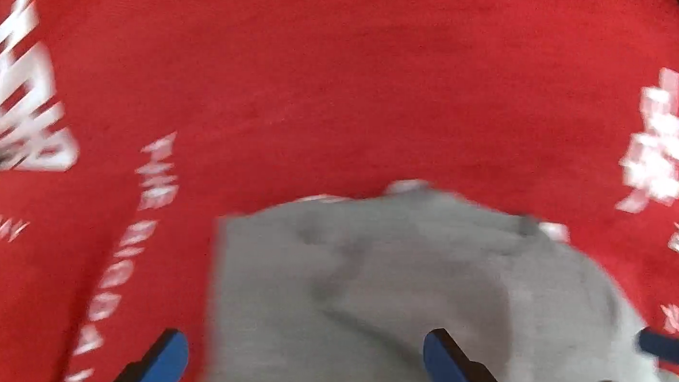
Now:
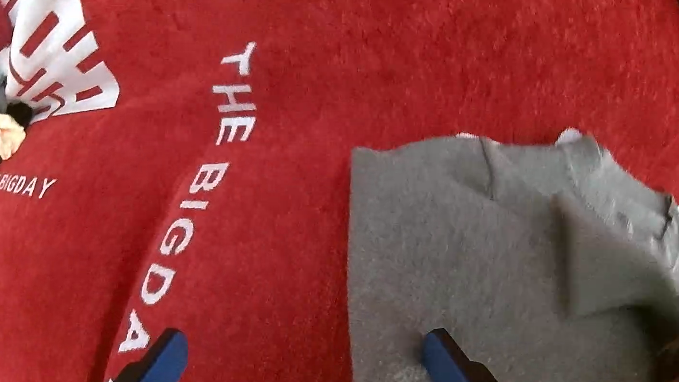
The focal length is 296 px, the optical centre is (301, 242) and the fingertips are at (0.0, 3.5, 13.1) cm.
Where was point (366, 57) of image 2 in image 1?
[253, 144]
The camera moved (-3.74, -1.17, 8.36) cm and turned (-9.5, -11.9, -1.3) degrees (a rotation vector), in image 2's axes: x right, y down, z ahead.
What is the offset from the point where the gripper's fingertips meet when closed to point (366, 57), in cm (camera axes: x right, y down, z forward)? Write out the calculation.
Match in image 1: (253, 144)
Lens distortion: too large to triangulate
Depth ≈ 16.9 cm
Right of the camera ≈ 4.4 cm
Down from the camera ≈ -12.6 cm
Offset = (right, down, depth) - fingertips = (4.4, -12.6, 16.9) - (0.0, 3.5, 13.1) = (4.4, -16.1, 3.8) cm
If I closed now, would that point be between the fingertips? no
